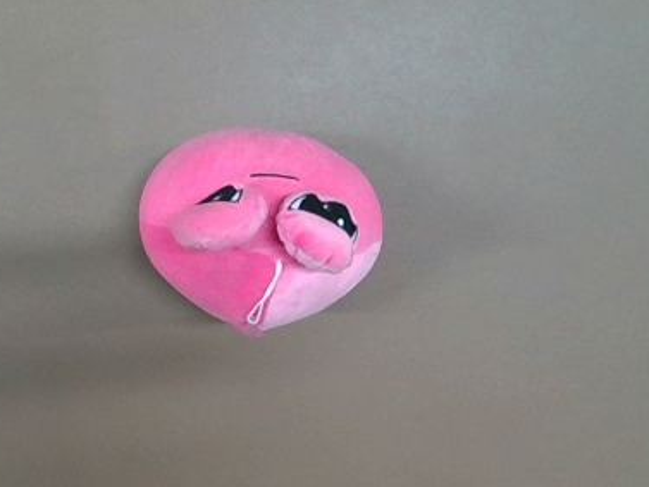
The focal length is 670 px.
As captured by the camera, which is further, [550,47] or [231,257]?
[550,47]

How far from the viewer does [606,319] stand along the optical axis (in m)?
0.634

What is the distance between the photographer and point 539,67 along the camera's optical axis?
23.41 inches

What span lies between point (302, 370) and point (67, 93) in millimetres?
324

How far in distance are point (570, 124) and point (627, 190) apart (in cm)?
7.8

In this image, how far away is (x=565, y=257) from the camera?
622 millimetres

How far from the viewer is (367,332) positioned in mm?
619

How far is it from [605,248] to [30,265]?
1.703 ft

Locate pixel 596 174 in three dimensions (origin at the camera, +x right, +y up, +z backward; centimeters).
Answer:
(23.5, 5.8, -61.3)

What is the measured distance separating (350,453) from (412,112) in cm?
32.1

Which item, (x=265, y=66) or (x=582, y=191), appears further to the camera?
(x=582, y=191)

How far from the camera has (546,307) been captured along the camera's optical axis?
62.8 centimetres

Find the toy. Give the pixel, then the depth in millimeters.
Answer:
(260,228), 439 millimeters

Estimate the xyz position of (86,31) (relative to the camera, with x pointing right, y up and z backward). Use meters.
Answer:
(-0.201, 0.179, -0.559)

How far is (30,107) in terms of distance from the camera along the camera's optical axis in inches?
22.18

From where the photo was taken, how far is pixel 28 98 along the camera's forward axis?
1.845ft

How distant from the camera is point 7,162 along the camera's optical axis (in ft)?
1.866

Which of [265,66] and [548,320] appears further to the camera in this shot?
[548,320]
